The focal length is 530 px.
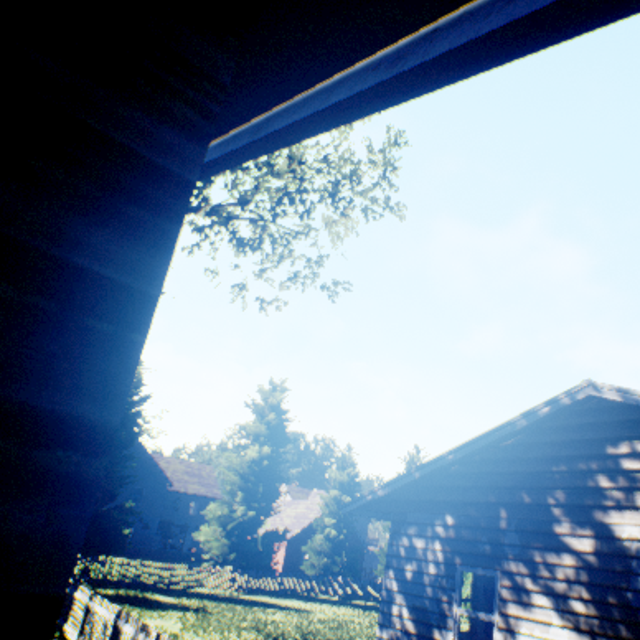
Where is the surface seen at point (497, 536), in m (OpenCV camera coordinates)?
(3.32, 4.06, 9.23)

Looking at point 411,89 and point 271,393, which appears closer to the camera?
point 411,89

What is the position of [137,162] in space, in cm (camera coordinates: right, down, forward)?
(-32, -28, 105)

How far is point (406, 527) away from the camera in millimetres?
11197

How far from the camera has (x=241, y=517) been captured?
34086 millimetres

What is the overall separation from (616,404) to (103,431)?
9.24 metres

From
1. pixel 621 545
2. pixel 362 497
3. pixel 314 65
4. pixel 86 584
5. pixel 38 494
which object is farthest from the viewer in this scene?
pixel 86 584

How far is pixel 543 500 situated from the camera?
28.7 ft

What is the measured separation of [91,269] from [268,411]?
37542 millimetres

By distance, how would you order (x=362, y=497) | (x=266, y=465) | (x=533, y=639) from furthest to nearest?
1. (x=266, y=465)
2. (x=362, y=497)
3. (x=533, y=639)

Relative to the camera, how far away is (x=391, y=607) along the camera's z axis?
35.0 ft

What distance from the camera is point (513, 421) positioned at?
30.2 ft

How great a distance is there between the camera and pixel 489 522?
31.2 ft

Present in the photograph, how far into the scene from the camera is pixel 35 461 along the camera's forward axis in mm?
842

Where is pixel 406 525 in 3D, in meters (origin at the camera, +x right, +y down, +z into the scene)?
(1.94, 4.56, 11.21)

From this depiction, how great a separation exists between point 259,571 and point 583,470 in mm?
28246

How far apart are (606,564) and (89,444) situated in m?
8.92

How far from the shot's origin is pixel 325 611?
27.9 meters

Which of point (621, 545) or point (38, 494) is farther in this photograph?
point (621, 545)

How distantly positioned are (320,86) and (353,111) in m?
0.26

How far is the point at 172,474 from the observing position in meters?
68.1

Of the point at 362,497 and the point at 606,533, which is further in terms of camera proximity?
the point at 362,497

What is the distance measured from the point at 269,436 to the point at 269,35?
118 feet
